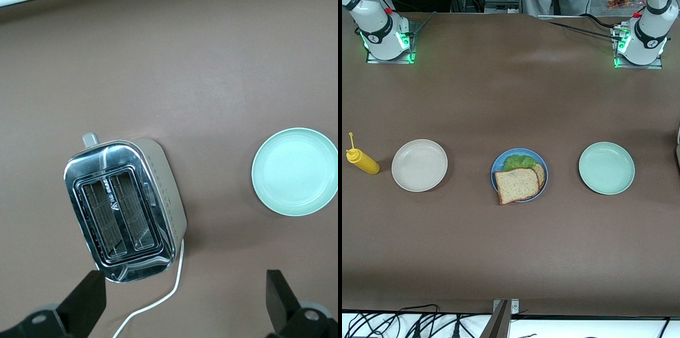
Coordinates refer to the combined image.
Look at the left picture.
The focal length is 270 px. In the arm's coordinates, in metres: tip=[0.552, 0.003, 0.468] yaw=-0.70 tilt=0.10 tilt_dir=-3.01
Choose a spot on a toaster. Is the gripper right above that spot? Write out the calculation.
Toaster: pixel (125, 208)
Going straight down, the gripper lands at: (214, 165)
Offset right in the image ≈ -0.151 m
Offset up in the image ≈ -0.051 m
Image right, in the arm's axes = (cos(yaw), sin(yaw)) = (cos(-0.70), sin(-0.70)) = (0.765, -0.644)
Image up, in the arm's axes = (-sin(yaw), cos(yaw)) = (0.644, 0.765)
Move = offset right * image right + offset up * image up = -0.151 * (0.765, -0.644) + (-0.051) * (0.644, 0.765) = (-0.148, 0.058) m
New position = tip + move = (0.552, 0.003) + (-0.148, 0.058) = (0.404, 0.061) m
Distance to move = sqrt((-0.148)^2 + 0.058^2) = 0.159 m
Lined up (within 0.02 m)? 0.159 >= 0.02, so no
